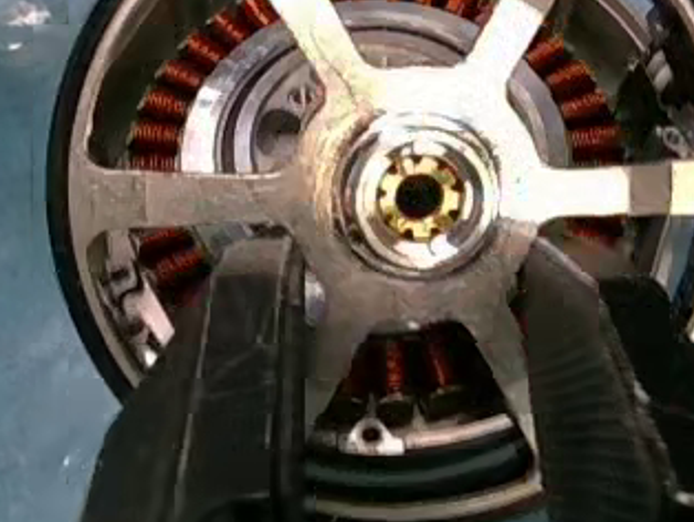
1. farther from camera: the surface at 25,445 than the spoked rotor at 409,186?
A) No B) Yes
B)
